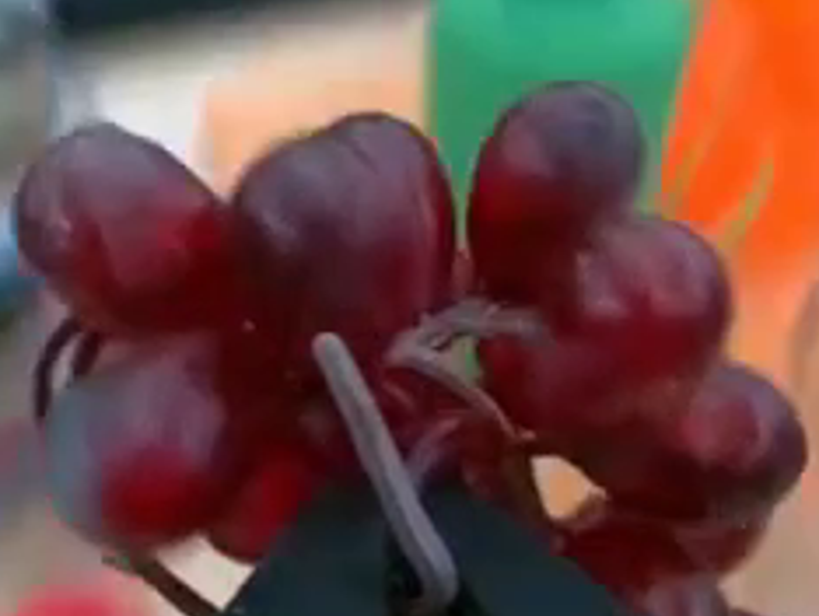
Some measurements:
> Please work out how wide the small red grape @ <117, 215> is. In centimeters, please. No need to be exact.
3 cm
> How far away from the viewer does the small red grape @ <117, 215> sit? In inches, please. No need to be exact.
5 in
